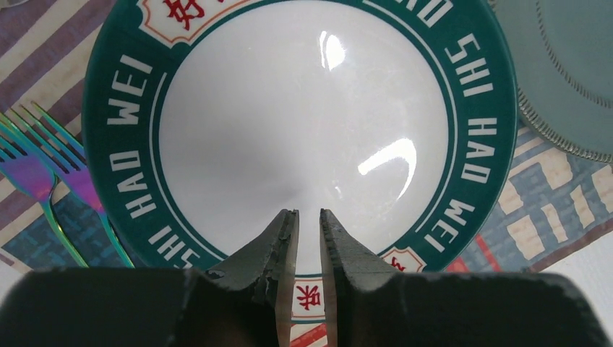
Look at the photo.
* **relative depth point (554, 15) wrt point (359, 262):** 6.1 cm
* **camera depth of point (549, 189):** 18.9 cm
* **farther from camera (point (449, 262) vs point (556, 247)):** point (556, 247)
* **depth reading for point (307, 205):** 17.4 cm
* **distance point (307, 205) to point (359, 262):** 9.3 cm
